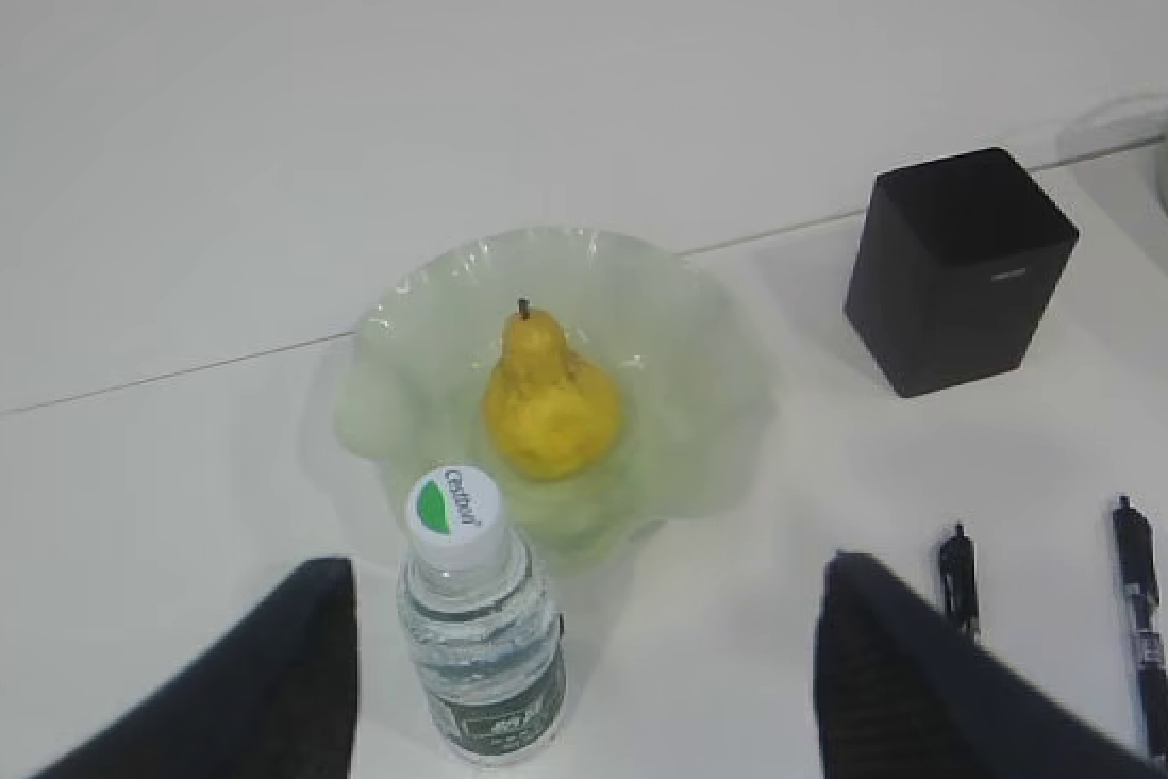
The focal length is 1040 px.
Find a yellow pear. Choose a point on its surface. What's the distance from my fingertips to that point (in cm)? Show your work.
Where the fingertips would meet: at (586, 630), depth: about 12.0 cm
Yellow pear: at (549, 405), depth: about 51.0 cm
Forward = object depth - fingertip depth = 51.0 - 12.0 = 39.0 cm
Right of the fingertips: about -1.1 cm
Down from the fingertips: about -0.7 cm
Straight-line distance = sqrt(forward^2 + right^2 + down^2) = sqrt(39.0^2 + (-1.1)^2 + (-0.7)^2) = 39.0 cm
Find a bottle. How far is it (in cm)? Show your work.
Location: (477, 607)
Edge pixels: (408, 638), (547, 591)
Size in the image = sqrt((547 - 408)^2 + (638 - 591)^2) = 147 px
True size: about 5.2 cm
Distance = focal length * true size / size in the image = 1040 * 5.2 / 147 = 36.8 cm
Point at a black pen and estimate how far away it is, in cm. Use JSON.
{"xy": [1130, 526], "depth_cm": 51.2}
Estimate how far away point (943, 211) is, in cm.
52.5
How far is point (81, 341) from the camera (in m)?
0.634
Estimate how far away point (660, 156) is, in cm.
72.1
